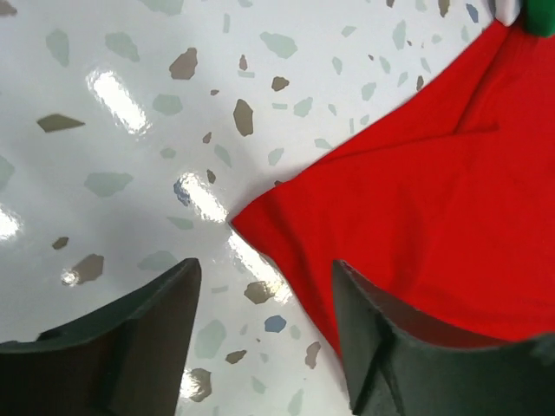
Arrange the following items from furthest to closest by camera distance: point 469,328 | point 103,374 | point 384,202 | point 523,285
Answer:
point 523,285 > point 469,328 > point 384,202 > point 103,374

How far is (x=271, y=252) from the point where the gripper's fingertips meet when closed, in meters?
0.06

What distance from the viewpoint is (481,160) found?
0.989 feet

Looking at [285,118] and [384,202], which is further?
[384,202]

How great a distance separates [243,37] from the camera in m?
0.20

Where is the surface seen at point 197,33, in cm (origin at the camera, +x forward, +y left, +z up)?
(18.3, 4.7, 9.7)

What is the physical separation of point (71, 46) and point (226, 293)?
15.0 cm

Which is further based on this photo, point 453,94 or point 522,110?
point 522,110

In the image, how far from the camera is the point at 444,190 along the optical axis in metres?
0.28

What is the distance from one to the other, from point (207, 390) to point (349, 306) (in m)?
0.13

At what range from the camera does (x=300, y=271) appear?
22.0cm

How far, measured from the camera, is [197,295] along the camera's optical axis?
143 millimetres

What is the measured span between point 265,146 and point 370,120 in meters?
0.09

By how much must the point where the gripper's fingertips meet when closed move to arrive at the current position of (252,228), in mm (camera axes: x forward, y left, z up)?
(55, 10, 14)

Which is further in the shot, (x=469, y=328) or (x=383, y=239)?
(x=469, y=328)

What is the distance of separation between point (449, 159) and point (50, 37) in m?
0.28

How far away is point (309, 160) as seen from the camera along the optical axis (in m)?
0.22

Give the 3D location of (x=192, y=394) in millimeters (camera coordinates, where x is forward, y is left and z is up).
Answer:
(197, 53, -108)

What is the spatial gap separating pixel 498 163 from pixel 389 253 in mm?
155

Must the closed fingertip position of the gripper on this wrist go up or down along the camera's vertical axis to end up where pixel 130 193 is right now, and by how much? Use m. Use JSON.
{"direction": "up", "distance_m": 0.033}

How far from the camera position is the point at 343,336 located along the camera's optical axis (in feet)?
0.40

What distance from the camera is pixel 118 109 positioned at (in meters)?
0.17

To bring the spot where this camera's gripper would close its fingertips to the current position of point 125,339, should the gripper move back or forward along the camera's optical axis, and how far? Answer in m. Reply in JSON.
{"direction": "back", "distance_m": 0.072}

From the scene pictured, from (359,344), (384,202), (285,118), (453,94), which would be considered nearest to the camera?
(359,344)

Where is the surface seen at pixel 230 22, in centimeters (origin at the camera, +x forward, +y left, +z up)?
(19.1, 3.0, 10.8)

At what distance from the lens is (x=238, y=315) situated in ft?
0.68

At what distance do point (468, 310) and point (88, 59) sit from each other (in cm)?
34.6
